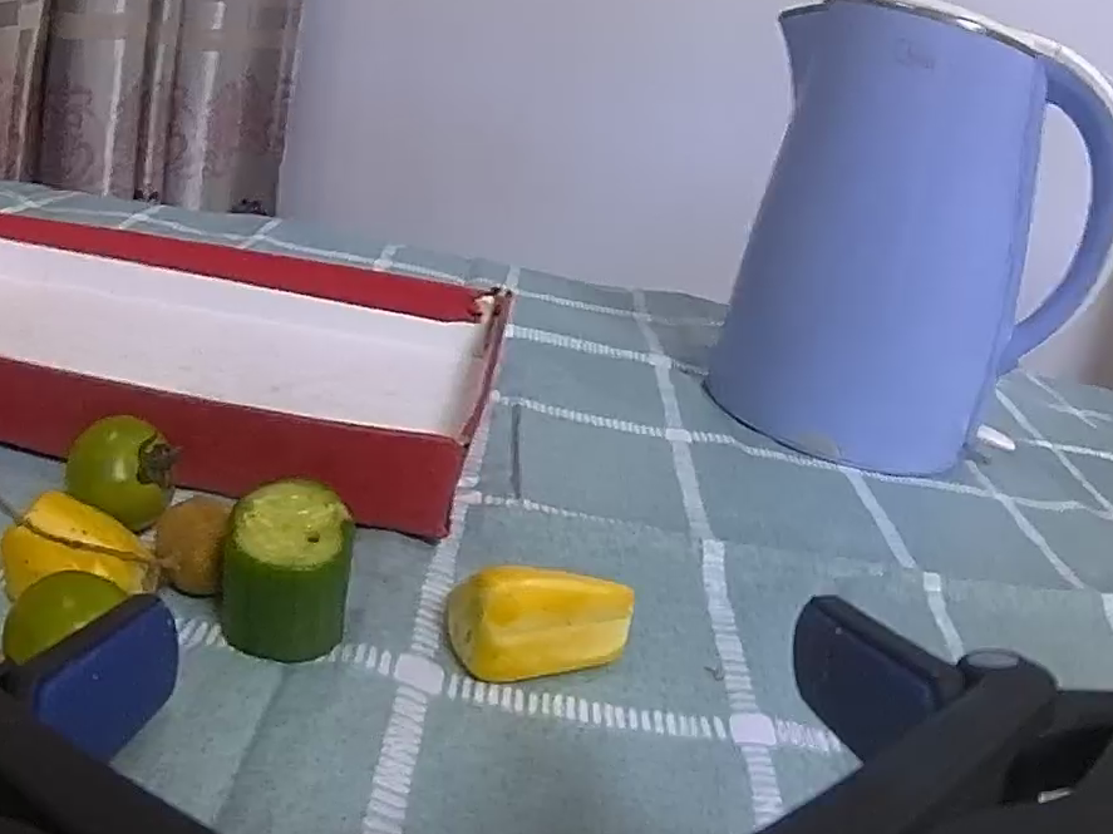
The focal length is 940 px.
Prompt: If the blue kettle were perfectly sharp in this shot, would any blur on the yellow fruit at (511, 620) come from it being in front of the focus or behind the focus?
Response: in front of the focus

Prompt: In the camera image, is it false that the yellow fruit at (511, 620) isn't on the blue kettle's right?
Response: no

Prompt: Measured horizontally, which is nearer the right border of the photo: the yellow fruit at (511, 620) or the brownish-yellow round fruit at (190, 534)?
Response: the yellow fruit

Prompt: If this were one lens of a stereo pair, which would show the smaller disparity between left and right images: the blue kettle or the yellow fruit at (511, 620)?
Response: the blue kettle

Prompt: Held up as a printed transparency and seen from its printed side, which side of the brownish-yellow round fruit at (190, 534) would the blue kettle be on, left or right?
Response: right

